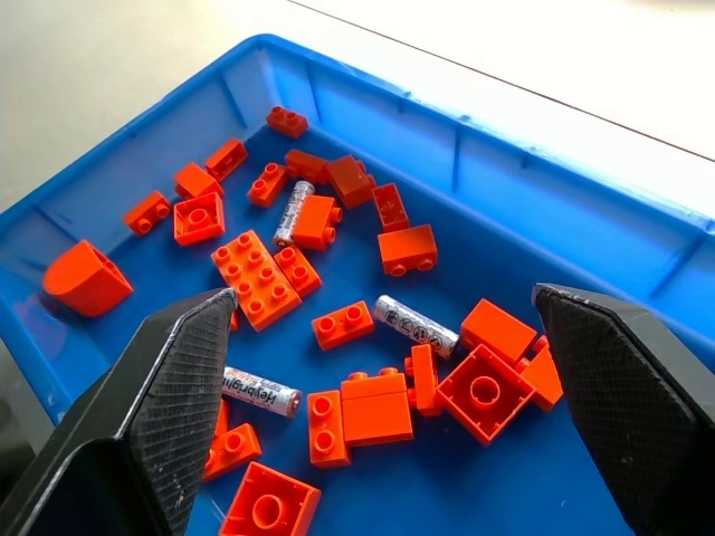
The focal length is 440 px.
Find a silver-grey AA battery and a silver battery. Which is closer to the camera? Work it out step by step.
Silver-grey AA battery: pixel (304, 189), depth ≈ 27.5 cm
Silver battery: pixel (406, 321), depth ≈ 21.7 cm
Comparison: 21.7 < 27.5
Closer to the camera: silver battery
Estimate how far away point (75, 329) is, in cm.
25.2
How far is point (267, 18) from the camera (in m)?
0.412
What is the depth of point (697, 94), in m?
0.276
